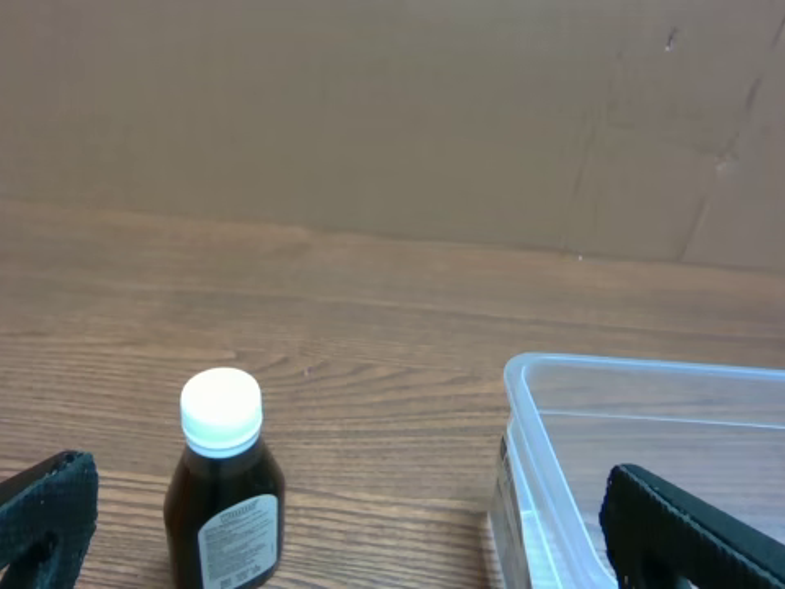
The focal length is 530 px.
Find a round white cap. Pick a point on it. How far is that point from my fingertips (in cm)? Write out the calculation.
Where the fingertips would meet: pixel (342, 483), depth ≈ 9.5 cm
Round white cap: pixel (221, 400), depth ≈ 19.5 cm
Ahead = object depth − fingertip depth = 19.5 − 9.5 = 10.0 cm
Right of the fingertips ≈ -4.5 cm
Down from the fingertips ≈ 0.4 cm
Total distance = √(ahead² + right² + down²) = √(10.0² + (-4.5)² + 0.4²) = 11.0 cm
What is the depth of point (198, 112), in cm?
55.4
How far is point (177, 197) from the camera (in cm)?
60.3
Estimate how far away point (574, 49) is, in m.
0.510
